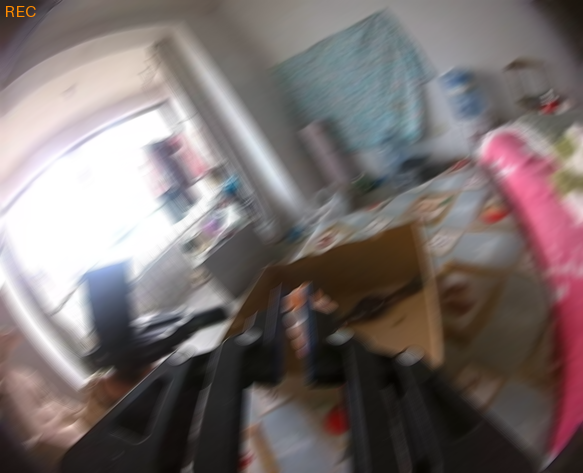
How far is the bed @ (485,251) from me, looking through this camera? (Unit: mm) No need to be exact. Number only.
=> 284
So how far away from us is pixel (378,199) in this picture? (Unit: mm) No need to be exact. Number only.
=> 1744
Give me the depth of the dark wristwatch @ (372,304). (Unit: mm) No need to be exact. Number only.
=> 357
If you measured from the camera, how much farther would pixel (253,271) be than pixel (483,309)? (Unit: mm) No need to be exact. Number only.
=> 1488
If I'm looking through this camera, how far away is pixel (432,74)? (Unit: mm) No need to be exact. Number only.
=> 1144
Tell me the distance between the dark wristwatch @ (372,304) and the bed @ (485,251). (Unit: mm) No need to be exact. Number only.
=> 227
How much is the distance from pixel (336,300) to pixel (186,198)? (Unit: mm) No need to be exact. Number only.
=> 2031
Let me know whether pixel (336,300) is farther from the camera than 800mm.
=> No.
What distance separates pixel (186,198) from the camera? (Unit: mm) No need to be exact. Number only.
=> 2009
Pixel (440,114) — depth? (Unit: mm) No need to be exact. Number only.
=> 1329
